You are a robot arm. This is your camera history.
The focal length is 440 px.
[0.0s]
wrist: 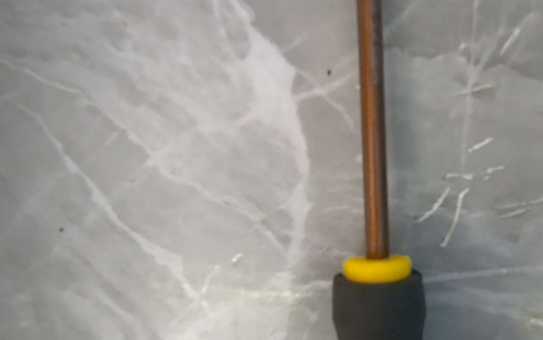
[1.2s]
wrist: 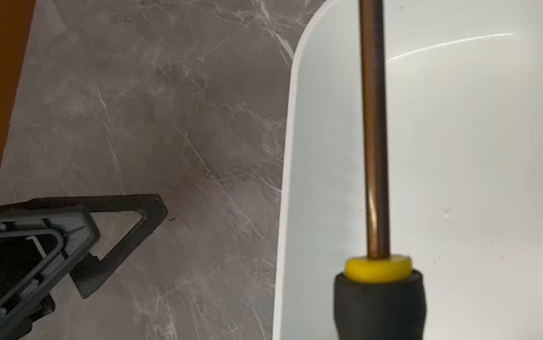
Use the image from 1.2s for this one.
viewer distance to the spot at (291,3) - 39.6cm.
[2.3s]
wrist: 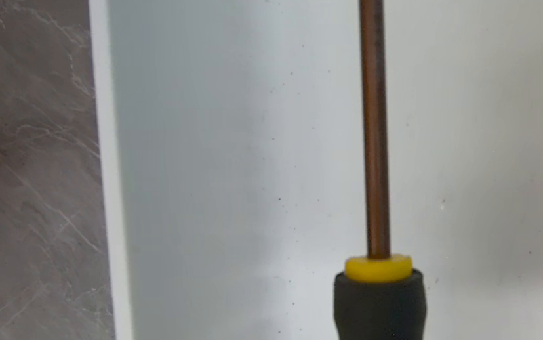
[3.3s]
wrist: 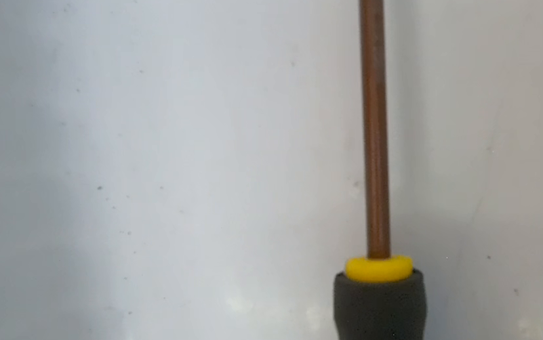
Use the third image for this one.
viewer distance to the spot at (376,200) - 8.4cm.
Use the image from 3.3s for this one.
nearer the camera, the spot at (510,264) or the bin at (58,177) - The spot at (510,264).
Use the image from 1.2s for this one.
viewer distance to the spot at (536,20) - 23.1cm.
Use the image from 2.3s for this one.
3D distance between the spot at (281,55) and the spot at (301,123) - 2.5cm.
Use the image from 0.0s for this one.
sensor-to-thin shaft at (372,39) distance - 9.0cm.
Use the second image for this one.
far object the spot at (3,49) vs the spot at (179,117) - The spot at (3,49).
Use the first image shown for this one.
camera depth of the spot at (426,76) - 9.1cm.
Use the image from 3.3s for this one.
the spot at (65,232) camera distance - 11.5cm.
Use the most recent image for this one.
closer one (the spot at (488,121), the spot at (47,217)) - The spot at (488,121).
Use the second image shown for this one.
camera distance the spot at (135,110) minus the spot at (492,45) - 23.7cm.
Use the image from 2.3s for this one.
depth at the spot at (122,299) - 12.8cm.
